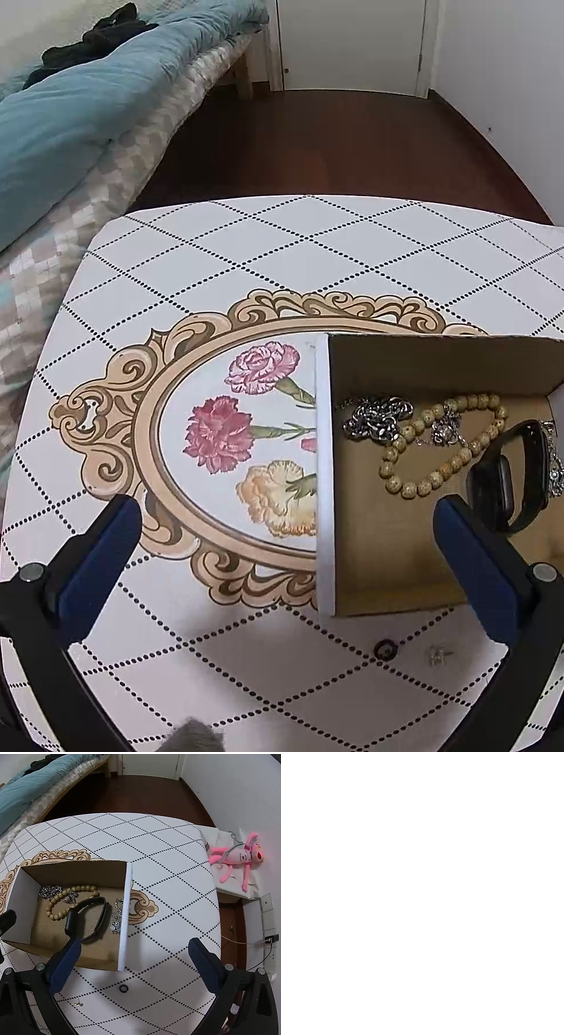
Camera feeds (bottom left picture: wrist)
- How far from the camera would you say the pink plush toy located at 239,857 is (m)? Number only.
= 0.519
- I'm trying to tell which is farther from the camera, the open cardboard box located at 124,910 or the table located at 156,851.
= table
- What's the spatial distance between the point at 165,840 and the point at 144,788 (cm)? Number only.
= 145.2
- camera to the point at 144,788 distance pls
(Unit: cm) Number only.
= 119.0
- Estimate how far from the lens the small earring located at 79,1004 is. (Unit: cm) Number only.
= 13.7
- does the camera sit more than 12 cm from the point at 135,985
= yes
